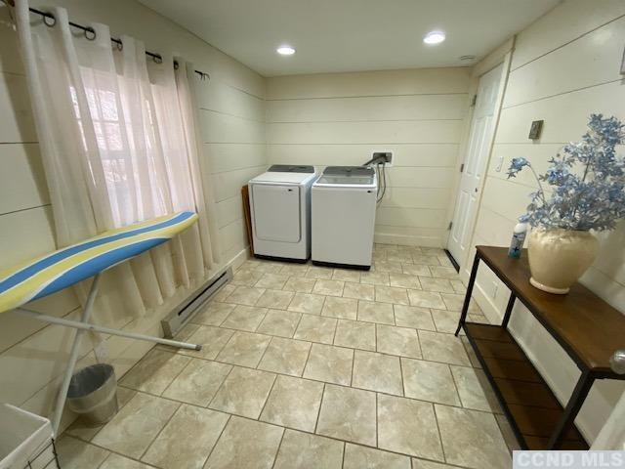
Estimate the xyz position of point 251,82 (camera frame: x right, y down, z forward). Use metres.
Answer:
(-0.69, -1.72, 2.88)

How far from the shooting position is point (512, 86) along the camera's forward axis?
1922 millimetres

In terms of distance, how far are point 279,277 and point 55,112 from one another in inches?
79.6

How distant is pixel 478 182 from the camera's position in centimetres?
242

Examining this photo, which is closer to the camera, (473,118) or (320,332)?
(320,332)

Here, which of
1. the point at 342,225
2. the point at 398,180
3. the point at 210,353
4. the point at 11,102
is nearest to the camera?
the point at 11,102

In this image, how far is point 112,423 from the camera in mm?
1288

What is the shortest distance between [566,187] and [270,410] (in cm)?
168

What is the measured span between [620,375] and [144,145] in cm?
225

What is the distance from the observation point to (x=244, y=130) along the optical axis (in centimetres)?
282

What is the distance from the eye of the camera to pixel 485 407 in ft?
4.44

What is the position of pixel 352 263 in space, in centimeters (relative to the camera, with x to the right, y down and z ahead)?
(44, 32, 280)

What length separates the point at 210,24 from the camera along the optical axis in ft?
5.97

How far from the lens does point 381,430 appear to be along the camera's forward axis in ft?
4.09

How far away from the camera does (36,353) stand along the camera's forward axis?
1.14 m

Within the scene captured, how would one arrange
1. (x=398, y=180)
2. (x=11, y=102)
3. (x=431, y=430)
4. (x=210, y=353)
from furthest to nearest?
1. (x=398, y=180)
2. (x=210, y=353)
3. (x=431, y=430)
4. (x=11, y=102)

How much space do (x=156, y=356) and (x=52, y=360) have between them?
58cm

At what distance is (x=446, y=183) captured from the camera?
10.3 ft

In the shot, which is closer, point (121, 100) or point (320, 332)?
point (121, 100)

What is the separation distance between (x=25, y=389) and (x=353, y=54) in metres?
3.15

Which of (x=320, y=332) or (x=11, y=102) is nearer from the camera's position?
(x=11, y=102)

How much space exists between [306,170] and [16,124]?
243 cm

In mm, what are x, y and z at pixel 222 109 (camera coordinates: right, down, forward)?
(-845, -1164, 2377)
